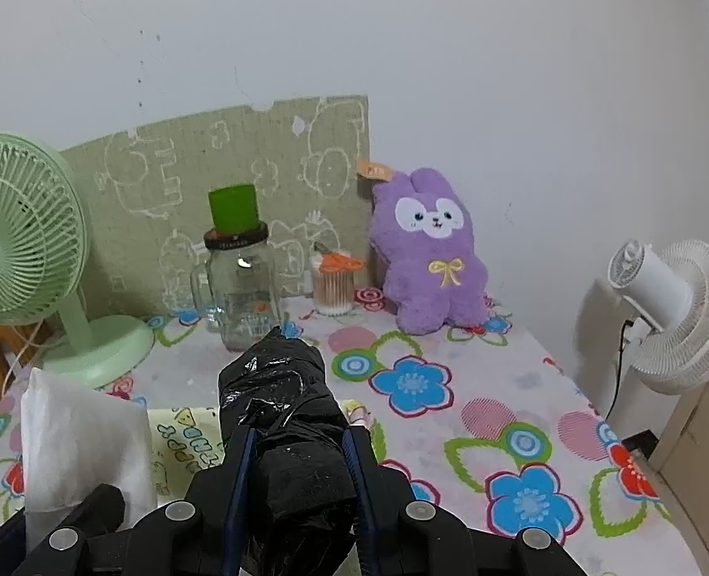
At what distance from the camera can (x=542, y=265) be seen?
2.102 ft

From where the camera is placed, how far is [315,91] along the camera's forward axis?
47.0cm

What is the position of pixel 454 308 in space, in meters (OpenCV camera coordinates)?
(0.121, 0.023, 0.455)

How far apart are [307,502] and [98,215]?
1.811ft

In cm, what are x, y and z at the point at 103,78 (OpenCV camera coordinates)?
(-32.4, -30.6, 39.2)

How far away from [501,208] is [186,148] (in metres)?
0.477

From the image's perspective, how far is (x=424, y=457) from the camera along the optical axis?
0.288m

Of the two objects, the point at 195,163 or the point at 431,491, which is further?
the point at 195,163

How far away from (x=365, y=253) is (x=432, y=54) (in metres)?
0.318

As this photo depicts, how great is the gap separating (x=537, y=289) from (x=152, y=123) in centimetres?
67.9

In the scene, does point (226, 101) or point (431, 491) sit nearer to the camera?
point (431, 491)

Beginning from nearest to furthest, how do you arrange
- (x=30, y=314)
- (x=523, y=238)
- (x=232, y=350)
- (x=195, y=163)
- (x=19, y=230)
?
(x=19, y=230), (x=30, y=314), (x=232, y=350), (x=195, y=163), (x=523, y=238)

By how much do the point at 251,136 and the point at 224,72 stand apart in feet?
0.329

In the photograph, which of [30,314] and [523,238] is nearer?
[30,314]

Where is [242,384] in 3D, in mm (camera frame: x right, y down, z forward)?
(-42, 36, 137)

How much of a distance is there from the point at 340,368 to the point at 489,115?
43.2 centimetres

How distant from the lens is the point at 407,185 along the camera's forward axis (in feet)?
1.655

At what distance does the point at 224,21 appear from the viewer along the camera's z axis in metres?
0.403

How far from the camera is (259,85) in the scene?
452 mm

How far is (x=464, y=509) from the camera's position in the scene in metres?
0.239

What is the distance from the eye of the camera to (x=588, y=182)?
0.593m

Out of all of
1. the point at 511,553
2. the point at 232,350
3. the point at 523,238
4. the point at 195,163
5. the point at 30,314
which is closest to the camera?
the point at 511,553

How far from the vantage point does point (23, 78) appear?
346 mm
